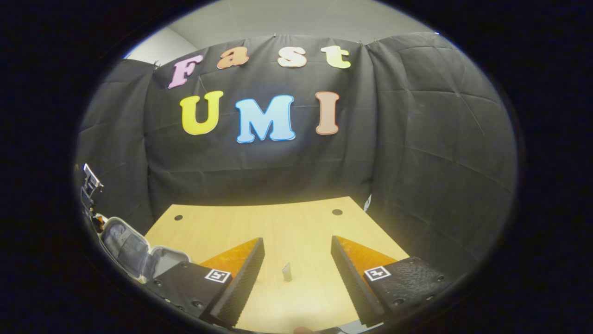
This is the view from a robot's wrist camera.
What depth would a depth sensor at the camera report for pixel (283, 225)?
60.2 cm

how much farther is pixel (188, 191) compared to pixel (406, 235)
25.9 cm

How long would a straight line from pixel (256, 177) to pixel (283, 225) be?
41.1 cm

